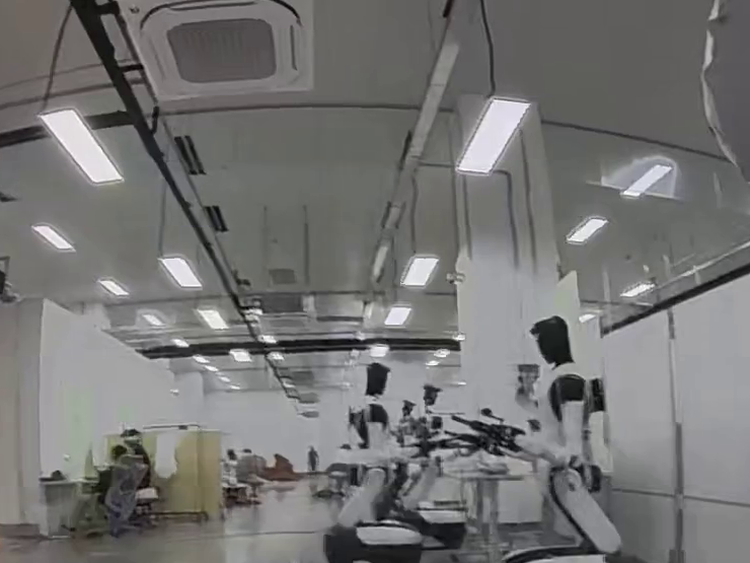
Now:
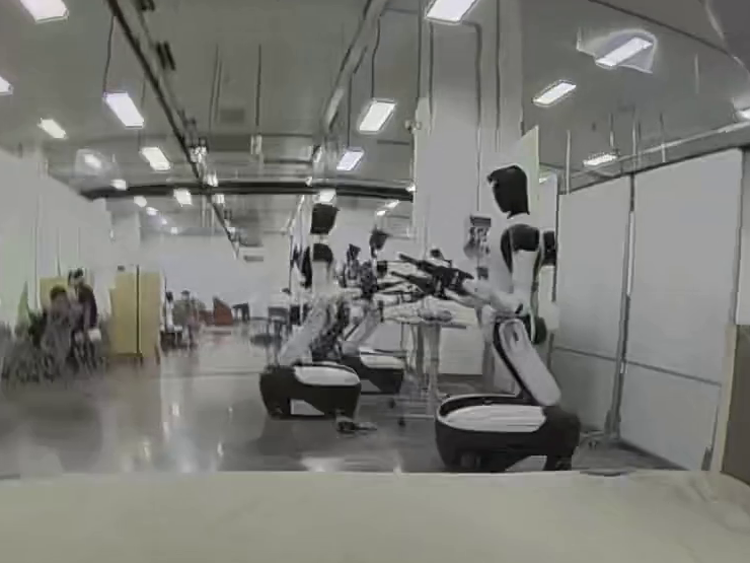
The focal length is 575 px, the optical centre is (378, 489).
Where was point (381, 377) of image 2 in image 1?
[443, 532]
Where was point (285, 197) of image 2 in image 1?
[338, 353]
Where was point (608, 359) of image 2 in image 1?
[666, 496]
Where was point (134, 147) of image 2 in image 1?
[191, 307]
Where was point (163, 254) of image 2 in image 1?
[224, 411]
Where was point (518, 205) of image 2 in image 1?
[562, 354]
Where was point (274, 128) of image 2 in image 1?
[323, 286]
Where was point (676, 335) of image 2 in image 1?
[730, 466]
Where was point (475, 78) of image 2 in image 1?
[510, 224]
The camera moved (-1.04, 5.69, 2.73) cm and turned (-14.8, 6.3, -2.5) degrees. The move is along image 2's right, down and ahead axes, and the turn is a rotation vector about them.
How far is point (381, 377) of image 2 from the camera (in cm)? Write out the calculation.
In image 1: (443, 532)
Lens distortion: small
Corrected for the turn = (443, 532) rotated by (14.8, -6.3, 2.5) degrees = (381, 384)
Disparity in y = 384 - 377 = 7 px, too small to triangulate
Depth by eye ≈ 523.4 cm
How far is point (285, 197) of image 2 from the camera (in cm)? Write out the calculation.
In image 1: (338, 353)
Lens distortion: too large to triangulate
Depth by eye ≈ 785.6 cm
